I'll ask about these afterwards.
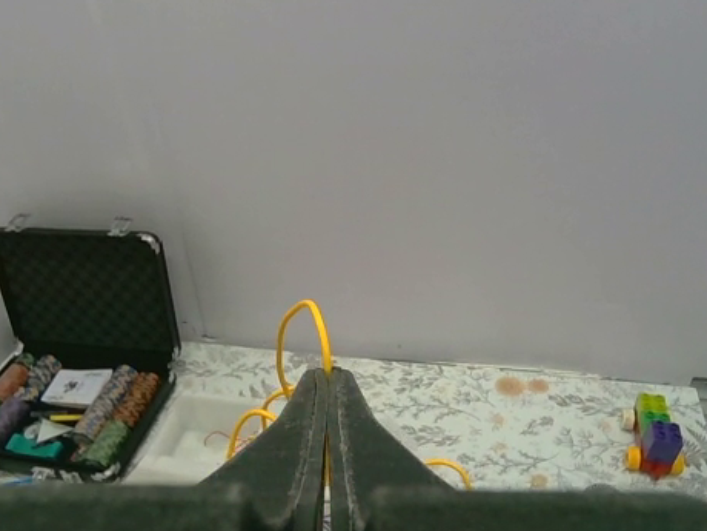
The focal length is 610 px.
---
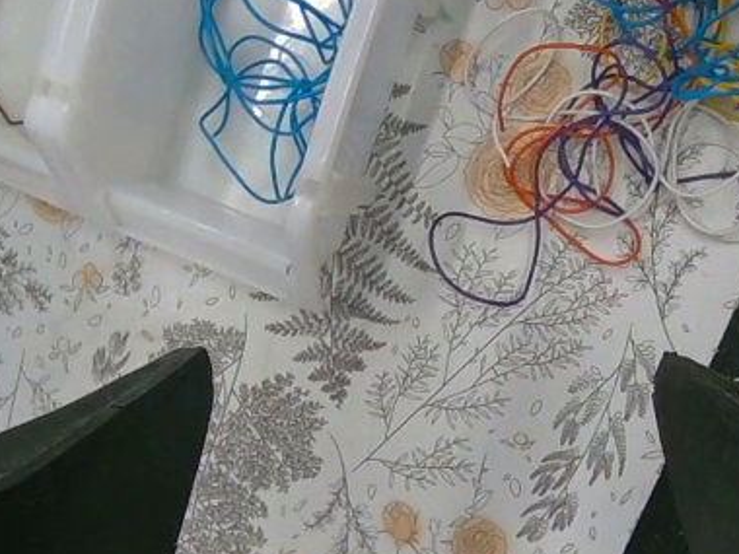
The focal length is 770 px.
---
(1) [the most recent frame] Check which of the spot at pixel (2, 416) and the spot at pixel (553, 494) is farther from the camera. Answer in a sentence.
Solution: Of the pair the spot at pixel (2, 416) and the spot at pixel (553, 494), the one farther out is the spot at pixel (2, 416).
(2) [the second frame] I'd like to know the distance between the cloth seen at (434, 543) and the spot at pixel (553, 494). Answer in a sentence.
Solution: The vector from the cloth seen at (434, 543) to the spot at pixel (553, 494) has a length of 6.3 cm.
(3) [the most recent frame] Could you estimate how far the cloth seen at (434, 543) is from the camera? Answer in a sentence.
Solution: The camera depth at the cloth seen at (434, 543) is 36.6 cm.
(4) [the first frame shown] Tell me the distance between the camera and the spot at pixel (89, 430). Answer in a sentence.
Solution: From the look of it, the spot at pixel (89, 430) is 81.5 cm from the camera.
